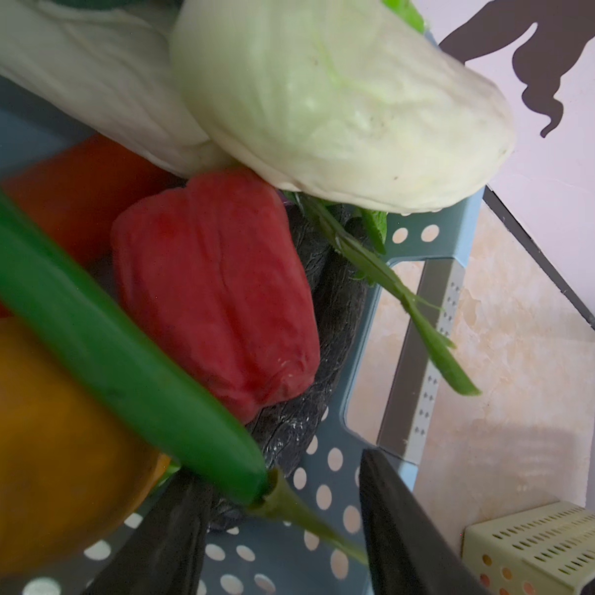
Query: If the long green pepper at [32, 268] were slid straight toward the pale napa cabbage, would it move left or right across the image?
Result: Right
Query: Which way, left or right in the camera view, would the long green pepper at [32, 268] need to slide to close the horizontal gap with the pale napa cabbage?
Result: Right
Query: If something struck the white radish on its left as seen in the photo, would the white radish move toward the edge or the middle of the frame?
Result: The middle
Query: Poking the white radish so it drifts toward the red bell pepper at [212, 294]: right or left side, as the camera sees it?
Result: Left
